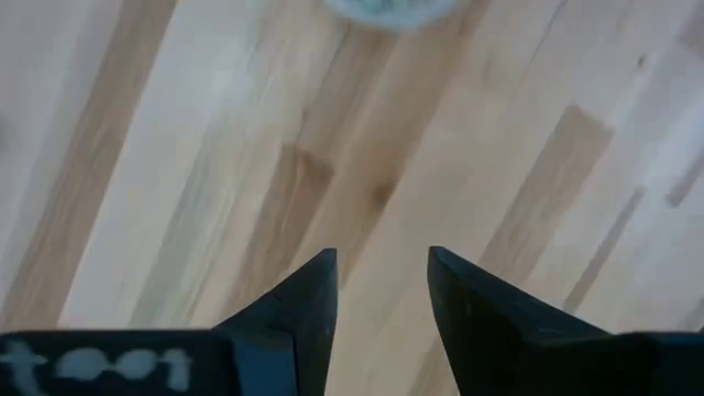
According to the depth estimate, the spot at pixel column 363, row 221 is 0.258m from the camera.
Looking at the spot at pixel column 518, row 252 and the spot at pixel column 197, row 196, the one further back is the spot at pixel column 518, row 252.
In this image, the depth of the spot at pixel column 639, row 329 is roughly 0.313m.
